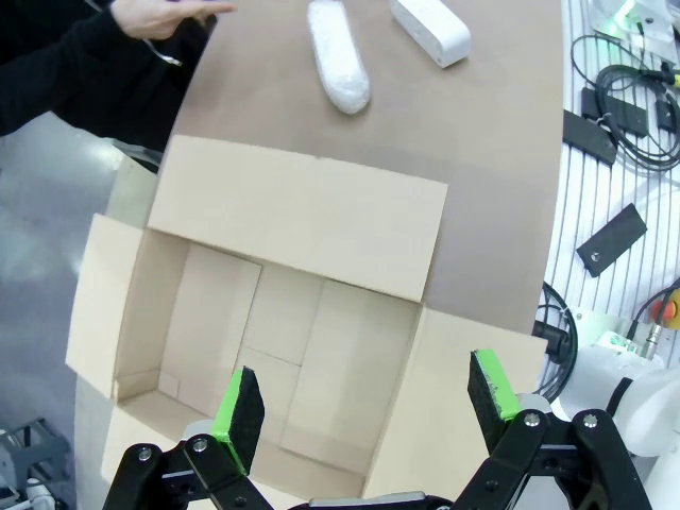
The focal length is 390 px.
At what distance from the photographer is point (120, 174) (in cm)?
167.9

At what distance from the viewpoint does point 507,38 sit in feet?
1.579

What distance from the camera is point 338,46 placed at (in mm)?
451

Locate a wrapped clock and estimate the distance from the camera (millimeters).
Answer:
(337, 52), 450 millimeters

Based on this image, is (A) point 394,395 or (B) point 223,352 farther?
(B) point 223,352

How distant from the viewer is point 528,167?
0.463 metres

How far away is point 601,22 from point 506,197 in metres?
0.565

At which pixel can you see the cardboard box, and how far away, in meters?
(296, 223), 0.402 meters

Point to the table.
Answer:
[628,95]

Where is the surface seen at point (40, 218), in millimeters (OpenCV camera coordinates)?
(-1798, -251, 1807)

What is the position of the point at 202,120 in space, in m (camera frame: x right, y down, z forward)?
(-0.222, -0.225, 0.567)

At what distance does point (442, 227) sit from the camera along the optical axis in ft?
1.577

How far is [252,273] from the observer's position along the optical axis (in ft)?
1.704

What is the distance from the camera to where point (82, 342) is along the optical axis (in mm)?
459

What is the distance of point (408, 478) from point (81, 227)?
2014mm

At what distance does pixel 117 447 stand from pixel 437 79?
68.6cm

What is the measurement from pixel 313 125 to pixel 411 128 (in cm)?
13.9

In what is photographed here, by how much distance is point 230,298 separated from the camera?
523mm

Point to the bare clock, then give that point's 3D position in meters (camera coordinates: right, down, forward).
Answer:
(429,23), at (0.120, -0.315, 0.436)

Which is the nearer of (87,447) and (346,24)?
(346,24)

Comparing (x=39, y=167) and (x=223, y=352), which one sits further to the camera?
(x=39, y=167)
